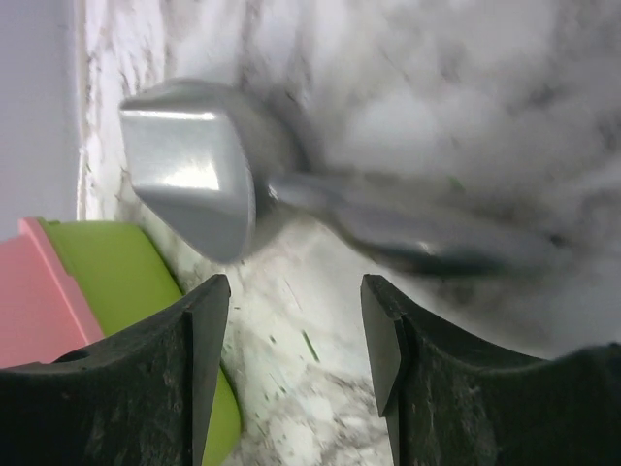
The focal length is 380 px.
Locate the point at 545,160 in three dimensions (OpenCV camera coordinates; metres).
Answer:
(0.065, -0.020, 0.105)

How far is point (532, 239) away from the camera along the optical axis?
96 mm

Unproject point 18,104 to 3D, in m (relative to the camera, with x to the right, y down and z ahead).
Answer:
(-0.301, -0.134, 0.387)

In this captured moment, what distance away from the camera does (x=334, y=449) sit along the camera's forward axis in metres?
0.23

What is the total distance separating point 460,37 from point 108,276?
289mm

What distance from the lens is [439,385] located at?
0.07 metres

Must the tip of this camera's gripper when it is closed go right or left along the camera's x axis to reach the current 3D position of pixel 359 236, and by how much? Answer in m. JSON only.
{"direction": "right", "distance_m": 0.020}

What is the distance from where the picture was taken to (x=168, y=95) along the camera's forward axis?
0.541 feet

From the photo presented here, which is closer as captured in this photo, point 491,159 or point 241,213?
point 491,159

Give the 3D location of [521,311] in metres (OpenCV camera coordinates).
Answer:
(0.067, 0.025, 0.122)

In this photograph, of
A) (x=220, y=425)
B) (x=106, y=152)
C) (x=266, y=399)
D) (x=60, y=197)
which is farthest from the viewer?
(x=60, y=197)

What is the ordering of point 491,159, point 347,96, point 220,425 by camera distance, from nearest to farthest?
1. point 491,159
2. point 347,96
3. point 220,425

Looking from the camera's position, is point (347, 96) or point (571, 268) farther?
point (347, 96)

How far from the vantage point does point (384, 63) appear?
131 millimetres

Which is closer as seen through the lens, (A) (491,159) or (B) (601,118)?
(B) (601,118)

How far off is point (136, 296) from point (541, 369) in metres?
0.31

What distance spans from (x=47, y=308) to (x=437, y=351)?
279 mm

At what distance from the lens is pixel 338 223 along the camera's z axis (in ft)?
0.39

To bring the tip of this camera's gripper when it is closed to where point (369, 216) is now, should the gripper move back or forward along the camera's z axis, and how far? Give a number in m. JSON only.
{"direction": "back", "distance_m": 0.042}

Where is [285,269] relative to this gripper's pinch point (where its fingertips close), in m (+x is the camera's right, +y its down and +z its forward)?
(-0.008, 0.001, 0.062)

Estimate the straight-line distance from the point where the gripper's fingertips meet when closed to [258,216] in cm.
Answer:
2.9

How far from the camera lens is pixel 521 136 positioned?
107mm

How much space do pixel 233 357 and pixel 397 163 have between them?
221 millimetres

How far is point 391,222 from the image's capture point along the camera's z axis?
0.335 ft

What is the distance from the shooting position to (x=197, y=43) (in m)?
0.21

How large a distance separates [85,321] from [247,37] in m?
0.21

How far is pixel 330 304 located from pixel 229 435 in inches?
7.46
